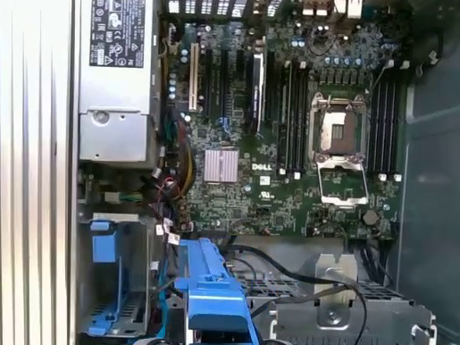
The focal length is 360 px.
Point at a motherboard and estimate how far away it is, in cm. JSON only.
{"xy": [293, 112], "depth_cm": 47.6}
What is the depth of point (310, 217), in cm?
48.8
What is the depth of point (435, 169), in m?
0.422
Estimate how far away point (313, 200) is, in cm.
48.6
